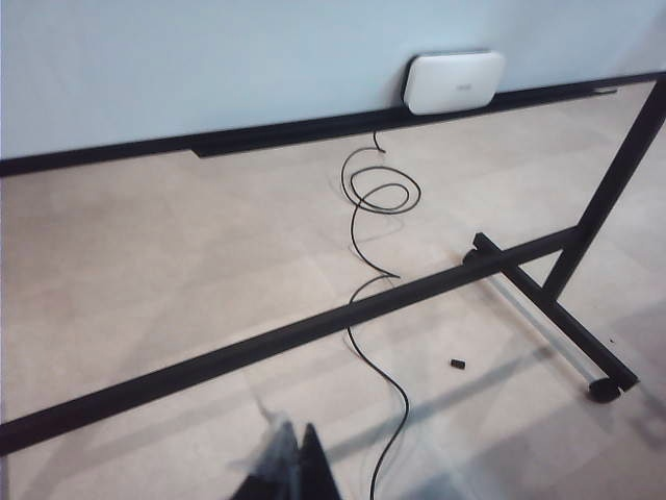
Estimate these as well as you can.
The gap between the jaw tips and the whiteboard located at <98, 73> is about 39.4 cm.
